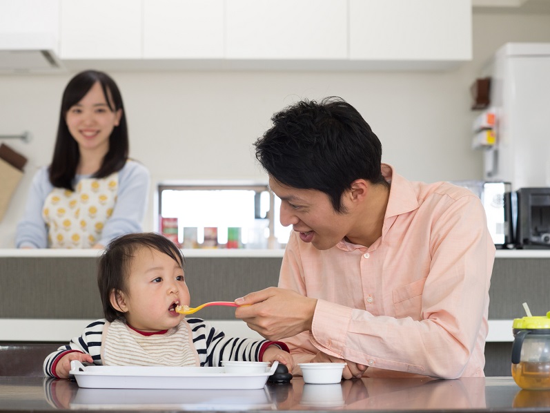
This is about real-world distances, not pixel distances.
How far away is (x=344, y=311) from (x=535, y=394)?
373 millimetres

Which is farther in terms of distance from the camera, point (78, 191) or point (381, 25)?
point (381, 25)

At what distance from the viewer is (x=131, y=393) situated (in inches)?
40.2

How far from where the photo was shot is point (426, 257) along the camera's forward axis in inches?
57.3

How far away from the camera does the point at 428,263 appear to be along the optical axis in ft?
4.78

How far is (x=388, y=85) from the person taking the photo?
13.9 ft

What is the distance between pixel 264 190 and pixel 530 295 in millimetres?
2196

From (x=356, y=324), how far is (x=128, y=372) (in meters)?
0.42

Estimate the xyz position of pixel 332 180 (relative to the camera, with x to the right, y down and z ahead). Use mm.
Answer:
(116, -52, 1421)

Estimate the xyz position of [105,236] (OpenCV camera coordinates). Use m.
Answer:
(-0.57, 0.10, 2.35)

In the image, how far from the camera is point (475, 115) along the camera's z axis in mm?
4234

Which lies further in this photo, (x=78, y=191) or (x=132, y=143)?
(x=132, y=143)

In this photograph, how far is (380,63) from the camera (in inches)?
153

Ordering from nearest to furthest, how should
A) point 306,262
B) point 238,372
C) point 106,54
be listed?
point 238,372 < point 306,262 < point 106,54

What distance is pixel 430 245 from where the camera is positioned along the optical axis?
4.75 feet

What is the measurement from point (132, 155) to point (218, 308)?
2.08m

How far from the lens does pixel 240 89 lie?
4205mm

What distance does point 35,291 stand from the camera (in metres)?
2.25

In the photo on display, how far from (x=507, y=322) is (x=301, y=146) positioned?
3.94 feet

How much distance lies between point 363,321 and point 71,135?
5.44 feet

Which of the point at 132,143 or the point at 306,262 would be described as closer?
the point at 306,262

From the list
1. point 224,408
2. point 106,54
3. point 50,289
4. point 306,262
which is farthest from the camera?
point 106,54

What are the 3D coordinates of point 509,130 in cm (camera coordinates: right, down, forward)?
(125, -40, 378)
